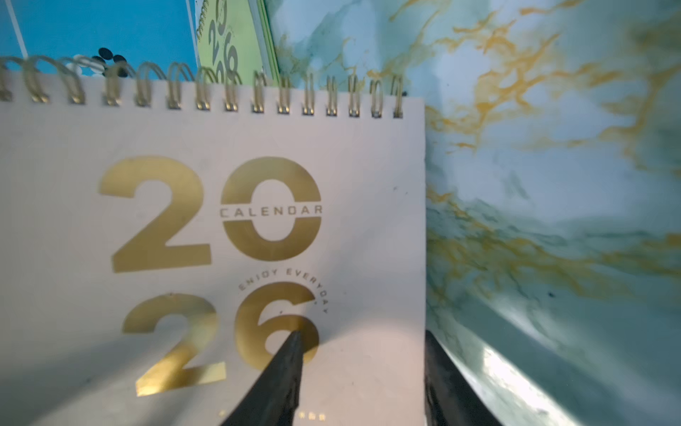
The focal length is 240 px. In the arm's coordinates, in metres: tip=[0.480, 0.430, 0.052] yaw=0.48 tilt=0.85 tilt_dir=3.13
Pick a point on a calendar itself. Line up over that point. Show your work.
Calendar itself: pixel (214, 216)
Where the gripper would land: (355, 344)
Gap right in the image ≈ -0.031 m
Gap up in the image ≈ 0.049 m
Image right, in the arm's axes = (cos(yaw), sin(yaw)) = (cos(0.48), sin(0.48)) = (0.887, 0.462)
Image up, in the arm's axes = (-sin(yaw), cos(yaw)) = (-0.462, 0.887)
Move = gap right × image right + gap up × image up = -0.031 × (0.887, 0.462) + 0.049 × (-0.462, 0.887) = (-0.050, 0.029) m
New position = tip + move = (0.480, 0.430) + (-0.050, 0.029) = (0.430, 0.459) m
Length of the move = √((-0.050)² + 0.029²) = 0.058 m
Lined up already (within 0.02 m)? 0.058 ≥ 0.02, so no
